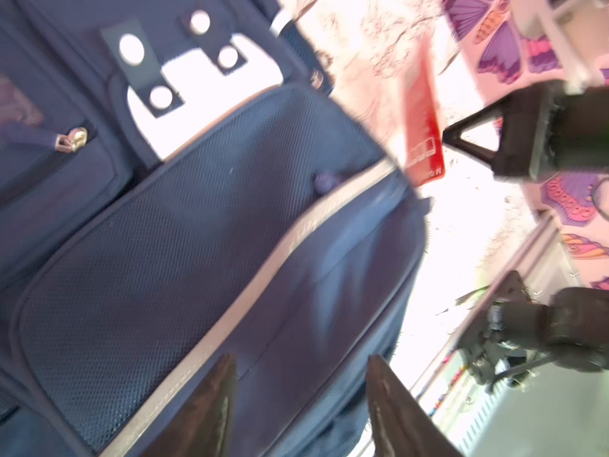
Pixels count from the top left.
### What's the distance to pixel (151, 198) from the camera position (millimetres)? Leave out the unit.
154

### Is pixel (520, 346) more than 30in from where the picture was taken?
no

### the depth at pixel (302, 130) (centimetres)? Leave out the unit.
19.5

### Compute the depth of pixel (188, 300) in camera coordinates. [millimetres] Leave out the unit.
160

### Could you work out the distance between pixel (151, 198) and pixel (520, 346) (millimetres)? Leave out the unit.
495

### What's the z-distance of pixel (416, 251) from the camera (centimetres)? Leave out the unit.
18.6

